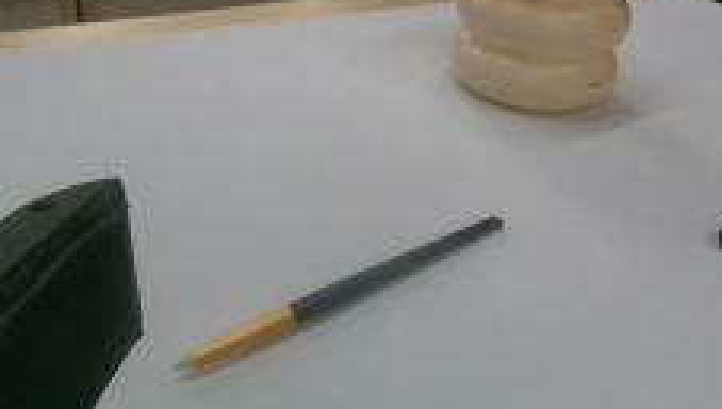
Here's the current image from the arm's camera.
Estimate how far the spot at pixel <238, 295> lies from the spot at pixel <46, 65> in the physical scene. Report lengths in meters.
0.234 m
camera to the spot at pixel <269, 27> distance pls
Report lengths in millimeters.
486 mm
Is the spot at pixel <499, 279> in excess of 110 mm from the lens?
yes
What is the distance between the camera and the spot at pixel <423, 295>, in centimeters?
25.8 cm
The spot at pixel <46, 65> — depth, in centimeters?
40.4 cm
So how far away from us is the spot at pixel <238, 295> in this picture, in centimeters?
25.2 cm
